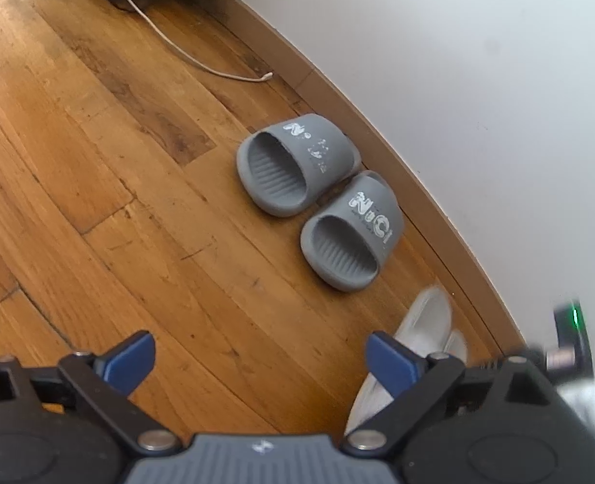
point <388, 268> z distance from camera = 51.2 cm.
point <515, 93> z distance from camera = 45.7 cm.
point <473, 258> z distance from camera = 62.5 cm.
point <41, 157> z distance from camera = 25.9 cm.
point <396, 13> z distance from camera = 47.0 cm.
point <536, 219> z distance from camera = 54.0 cm.
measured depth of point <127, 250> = 27.9 cm.
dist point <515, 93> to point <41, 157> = 62.4 cm.
